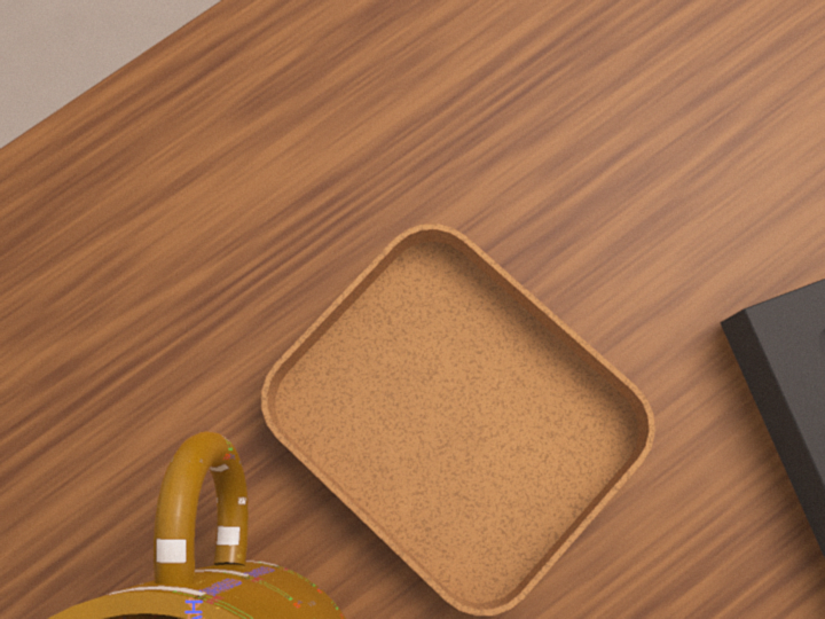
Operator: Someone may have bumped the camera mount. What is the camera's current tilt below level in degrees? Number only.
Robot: 79
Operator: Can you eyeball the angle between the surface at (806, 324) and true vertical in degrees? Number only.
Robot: 90
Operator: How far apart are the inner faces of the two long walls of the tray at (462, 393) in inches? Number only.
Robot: 3.6
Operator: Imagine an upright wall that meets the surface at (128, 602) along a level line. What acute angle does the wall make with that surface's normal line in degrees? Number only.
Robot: 0
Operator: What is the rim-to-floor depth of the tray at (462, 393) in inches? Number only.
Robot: 0.7
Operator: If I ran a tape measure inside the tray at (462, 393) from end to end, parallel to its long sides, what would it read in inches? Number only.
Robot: 4.3
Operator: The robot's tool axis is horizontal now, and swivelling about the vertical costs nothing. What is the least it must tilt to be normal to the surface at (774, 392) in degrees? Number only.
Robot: 1
